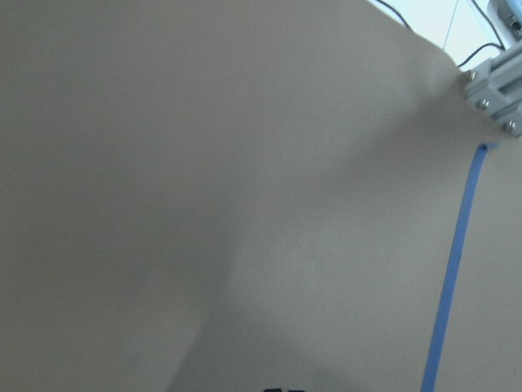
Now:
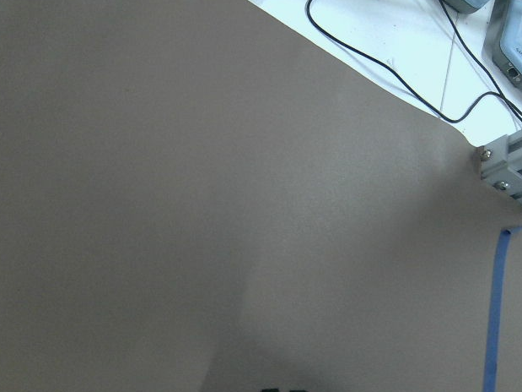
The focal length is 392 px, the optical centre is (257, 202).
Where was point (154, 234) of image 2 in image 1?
[169, 102]
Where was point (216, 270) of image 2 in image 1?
[220, 139]
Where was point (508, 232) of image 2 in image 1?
[485, 148]
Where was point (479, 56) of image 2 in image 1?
[485, 8]
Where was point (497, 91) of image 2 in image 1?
[498, 43]
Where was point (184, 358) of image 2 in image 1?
[190, 202]
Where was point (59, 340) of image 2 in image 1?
[89, 172]
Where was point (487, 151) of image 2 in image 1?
[473, 73]
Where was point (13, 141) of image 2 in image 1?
[53, 12]
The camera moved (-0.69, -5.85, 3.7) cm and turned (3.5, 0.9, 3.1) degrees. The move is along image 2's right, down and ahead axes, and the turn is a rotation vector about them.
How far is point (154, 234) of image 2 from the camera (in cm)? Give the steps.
Match in image 1: (169, 102)
Lens distortion: small
Without the rotation = (169, 102) rotated by (-3.5, -0.9, -3.1) degrees = (159, 132)
Parallax in y = 132 - 234 = -102 px
Pixels from centre = 132 - 202 = -70 px
Depth = (focal length * move down - pixels from centre * move ahead) / parallax = (392 * (-5.85) - (-70) * 3.7) / (-102) = (-2293.2 - (-259)) / (-102) = -2034.2 / (-102) = 19.9 cm
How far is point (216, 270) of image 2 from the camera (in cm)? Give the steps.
Match in image 1: (220, 139)
Lens distortion: small
Without the rotation = (220, 139) rotated by (-3.5, -0.9, -3.1) degrees = (211, 165)
Parallax in y = 165 - 270 = -105 px
Pixels from centre = 165 - 202 = -37 px
Depth = (focal length * move down - pixels from centre * move ahead) / parallax = (392 * (-5.85) - (-37) * 3.7) / (-105) = (-2293.2 - (-136.9)) / (-105) = -2156.3 / (-105) = 20.5 cm
